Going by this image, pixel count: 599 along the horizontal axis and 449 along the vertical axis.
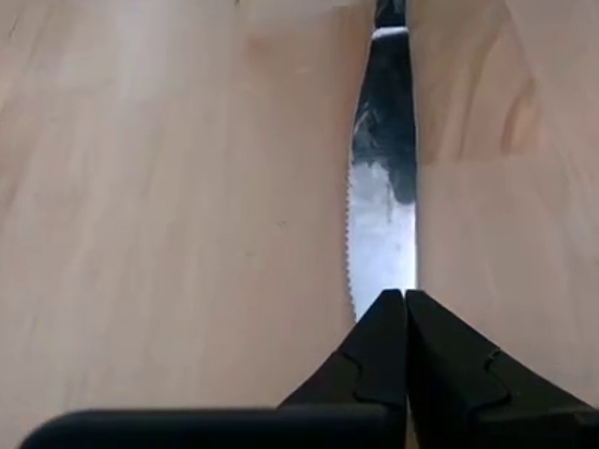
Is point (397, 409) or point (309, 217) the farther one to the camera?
point (309, 217)

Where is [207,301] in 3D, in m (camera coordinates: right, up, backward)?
(-0.024, -0.020, -0.131)

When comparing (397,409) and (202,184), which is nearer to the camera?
(397,409)

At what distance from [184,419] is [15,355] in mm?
122

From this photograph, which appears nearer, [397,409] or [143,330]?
[397,409]

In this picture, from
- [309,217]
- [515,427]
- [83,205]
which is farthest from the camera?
[83,205]

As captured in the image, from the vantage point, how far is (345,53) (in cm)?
17.1

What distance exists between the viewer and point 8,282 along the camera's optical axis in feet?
0.50

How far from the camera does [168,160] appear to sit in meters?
0.16

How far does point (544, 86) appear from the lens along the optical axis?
14.2cm

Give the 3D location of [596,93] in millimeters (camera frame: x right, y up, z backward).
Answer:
(89, 40, -136)

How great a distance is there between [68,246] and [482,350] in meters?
0.13

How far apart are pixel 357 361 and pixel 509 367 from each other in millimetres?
22

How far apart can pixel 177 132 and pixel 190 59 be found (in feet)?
0.12

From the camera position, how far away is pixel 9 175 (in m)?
0.18

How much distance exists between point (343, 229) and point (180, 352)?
5.2 cm

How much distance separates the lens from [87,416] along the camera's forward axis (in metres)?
0.04

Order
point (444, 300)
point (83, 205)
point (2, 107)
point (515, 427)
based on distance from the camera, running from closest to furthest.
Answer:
point (515, 427) → point (444, 300) → point (83, 205) → point (2, 107)

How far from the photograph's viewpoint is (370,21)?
0.579 ft

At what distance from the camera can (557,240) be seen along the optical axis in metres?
0.12

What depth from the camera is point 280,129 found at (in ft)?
0.52

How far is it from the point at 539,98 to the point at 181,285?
4.65 inches

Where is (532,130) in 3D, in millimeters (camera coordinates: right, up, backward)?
(68, 27, -134)
